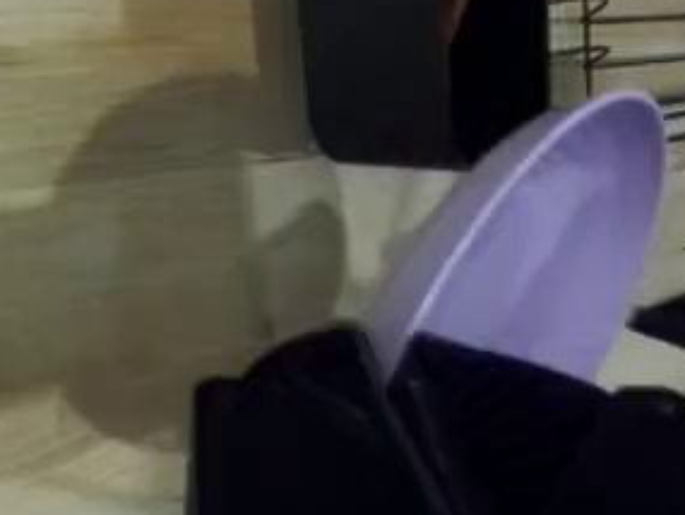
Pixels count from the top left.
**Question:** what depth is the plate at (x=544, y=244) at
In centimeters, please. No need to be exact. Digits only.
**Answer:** 26

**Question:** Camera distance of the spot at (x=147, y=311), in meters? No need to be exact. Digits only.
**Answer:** 0.40

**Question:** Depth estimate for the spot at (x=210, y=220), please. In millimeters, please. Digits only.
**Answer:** 416

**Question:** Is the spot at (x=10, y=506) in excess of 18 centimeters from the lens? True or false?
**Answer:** true

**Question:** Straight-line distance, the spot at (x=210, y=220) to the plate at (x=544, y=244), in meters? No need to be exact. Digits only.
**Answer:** 0.19

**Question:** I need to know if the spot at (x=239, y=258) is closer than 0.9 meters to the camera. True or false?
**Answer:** true

